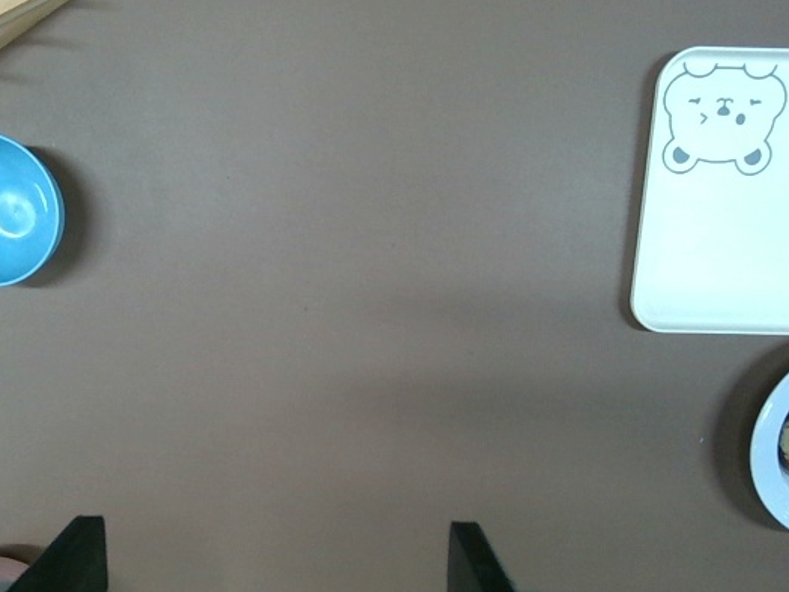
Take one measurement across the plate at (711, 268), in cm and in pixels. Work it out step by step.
Real size ~ 27.1 cm
Opposite edges: (710, 47), (710, 332)
Apparent size = 332 - 47 = 285 px
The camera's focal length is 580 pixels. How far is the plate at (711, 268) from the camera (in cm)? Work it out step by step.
Distance from the camera = focal length * real size / apparent size = 580 * 27.1 / 285 = 55.2 cm
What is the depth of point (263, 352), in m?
0.587
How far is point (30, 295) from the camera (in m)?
0.576
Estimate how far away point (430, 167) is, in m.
0.557
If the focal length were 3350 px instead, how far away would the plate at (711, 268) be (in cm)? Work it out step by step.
Distance from the camera = focal length * real size / apparent size = 3350 * 27.1 / 285 = 318.5 cm
